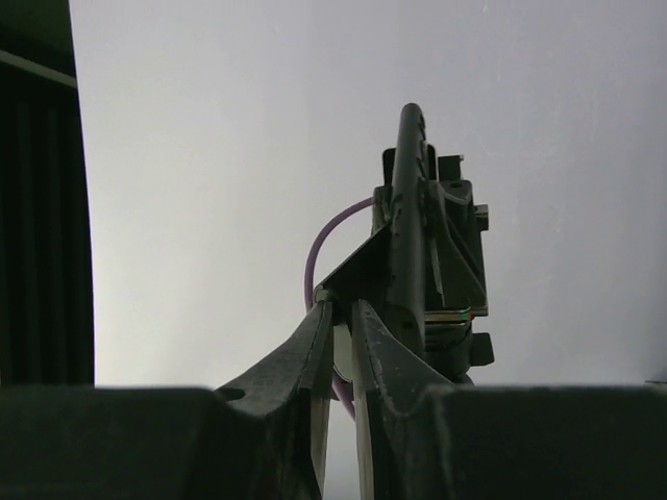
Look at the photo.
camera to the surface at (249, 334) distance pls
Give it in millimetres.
767 millimetres.
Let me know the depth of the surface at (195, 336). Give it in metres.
0.788 metres.
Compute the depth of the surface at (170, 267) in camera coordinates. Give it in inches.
30.6 inches.
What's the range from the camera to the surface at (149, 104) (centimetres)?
74.2 centimetres.
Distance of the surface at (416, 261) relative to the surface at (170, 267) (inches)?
26.6 inches.
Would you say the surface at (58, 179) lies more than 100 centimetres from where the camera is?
Yes.
